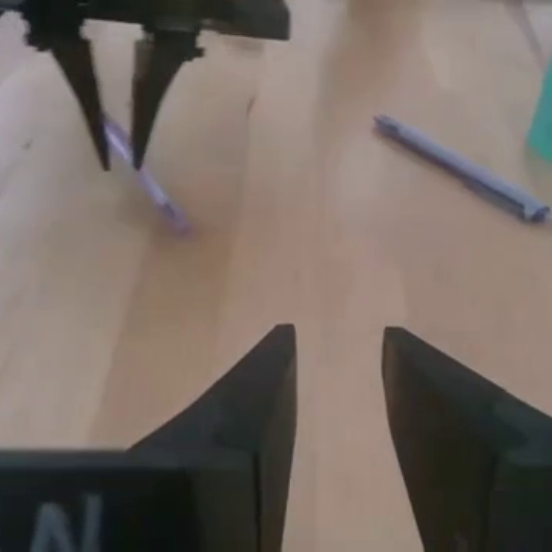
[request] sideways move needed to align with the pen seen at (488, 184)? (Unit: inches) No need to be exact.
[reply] 4 in right
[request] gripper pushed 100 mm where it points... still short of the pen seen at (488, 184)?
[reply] Yes
